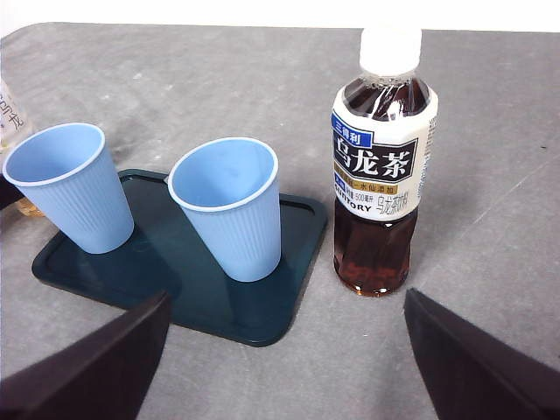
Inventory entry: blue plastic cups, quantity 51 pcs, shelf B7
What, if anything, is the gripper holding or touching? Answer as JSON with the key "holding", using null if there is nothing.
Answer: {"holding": null}
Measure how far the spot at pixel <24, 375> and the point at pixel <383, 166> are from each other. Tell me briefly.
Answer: I get 18.9 centimeters.
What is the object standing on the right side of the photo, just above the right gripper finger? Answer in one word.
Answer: Bottle
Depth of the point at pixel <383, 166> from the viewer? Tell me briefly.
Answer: I'd say 22.3 centimeters.
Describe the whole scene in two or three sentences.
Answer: Two light blue cups and a dark tray sit on a grey surface, next to a bottle of dark drink with a white cap and a label with Chinese characters. Two dark, blurry gripper fingers reach in from the bottom corners. Part of another item with a pale label shows at the left edge.
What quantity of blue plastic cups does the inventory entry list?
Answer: The entry lists 51 pcs of blue plastic cups.
